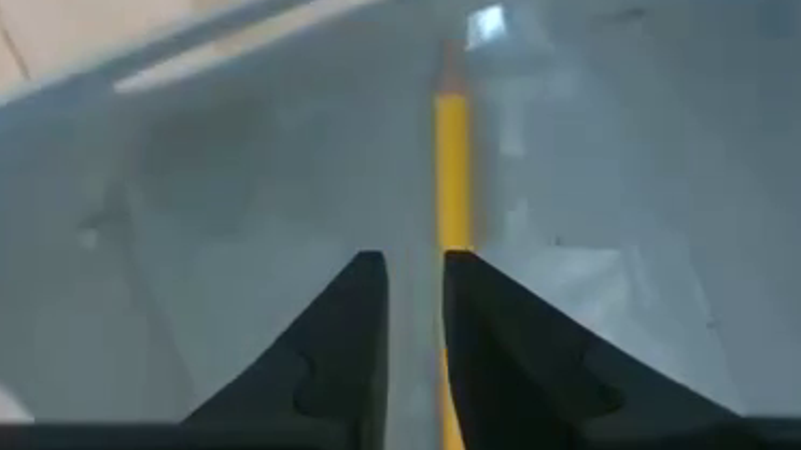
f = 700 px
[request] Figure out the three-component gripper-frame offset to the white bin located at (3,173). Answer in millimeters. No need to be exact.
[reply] left 68 / up 12 / forward 12
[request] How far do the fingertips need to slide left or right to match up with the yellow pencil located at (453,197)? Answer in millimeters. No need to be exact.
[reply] right 14
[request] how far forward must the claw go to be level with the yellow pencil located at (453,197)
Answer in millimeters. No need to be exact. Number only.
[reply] 50
